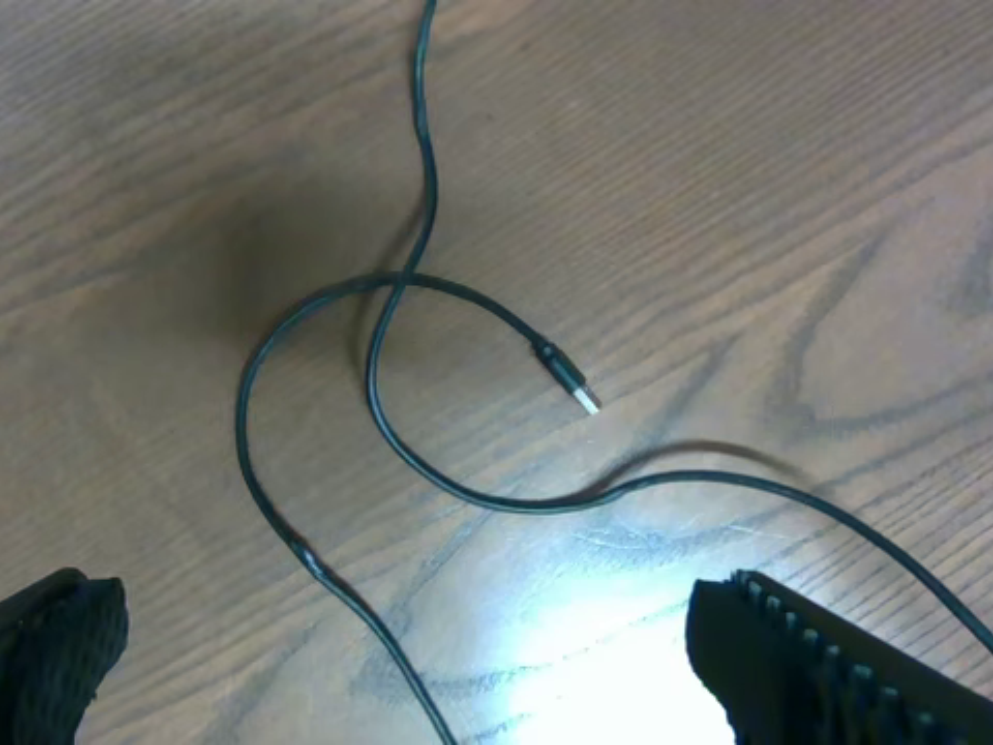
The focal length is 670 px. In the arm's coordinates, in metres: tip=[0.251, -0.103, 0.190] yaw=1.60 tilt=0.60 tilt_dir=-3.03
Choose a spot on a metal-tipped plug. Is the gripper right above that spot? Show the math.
Metal-tipped plug: pixel (559, 365)
Spot straight below the gripper: (433, 515)
Error right in the picture: about 0.055 m
Error up in the picture: about 0.065 m
Picture right, in the arm's axes = (cos(yaw), sin(yaw)) = (cos(1.60), sin(1.60)) = (-0.029, 1.000)
Picture up, in the arm's axes = (-sin(yaw), cos(yaw)) = (-1.000, -0.029)
Move = error right * picture right + error up * picture up = 0.055 * (-0.029, 1.000) + 0.065 * (-1.000, -0.029) = (-0.067, 0.053) m
New position = tip + move = (0.251, -0.103) + (-0.067, 0.053) = (0.184, -0.050) m
Distance to move = sqrt((-0.067)^2 + 0.053^2) = 0.085 m
Lined up (within 0.02 m)? 0.085 >= 0.02, so no
